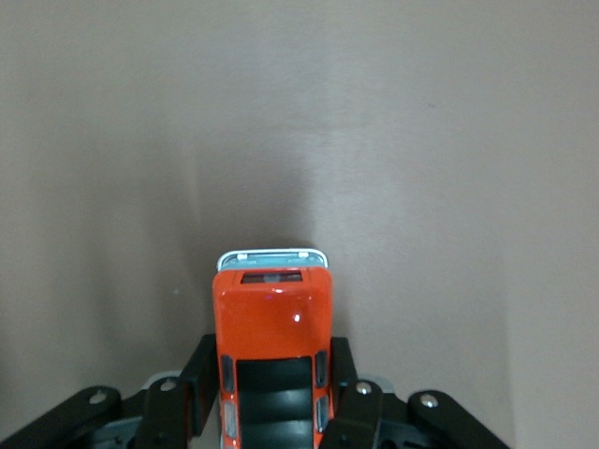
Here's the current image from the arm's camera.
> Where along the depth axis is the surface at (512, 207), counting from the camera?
0.191 metres.
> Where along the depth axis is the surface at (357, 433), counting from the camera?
0.089 metres.
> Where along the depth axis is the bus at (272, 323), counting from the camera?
0.132 metres.
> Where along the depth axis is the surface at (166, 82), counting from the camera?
0.165 metres.
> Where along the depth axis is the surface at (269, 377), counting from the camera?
0.135 metres.
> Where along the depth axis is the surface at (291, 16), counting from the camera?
0.168 metres.
